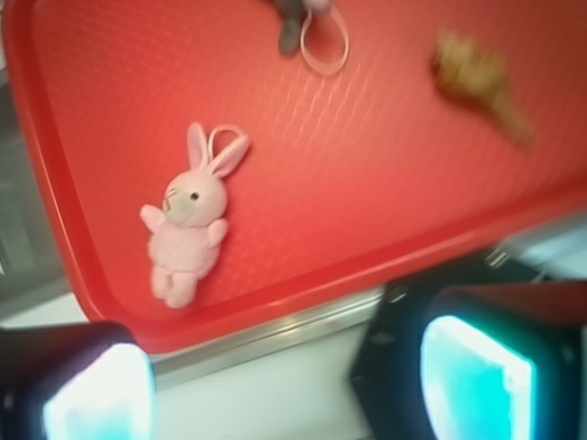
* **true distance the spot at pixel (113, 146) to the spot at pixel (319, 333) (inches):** 7
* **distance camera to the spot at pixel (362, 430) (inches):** 9
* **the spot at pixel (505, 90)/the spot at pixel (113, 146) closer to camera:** spot at pixel (505, 90)
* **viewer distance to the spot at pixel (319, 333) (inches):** 9
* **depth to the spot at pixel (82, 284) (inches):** 9
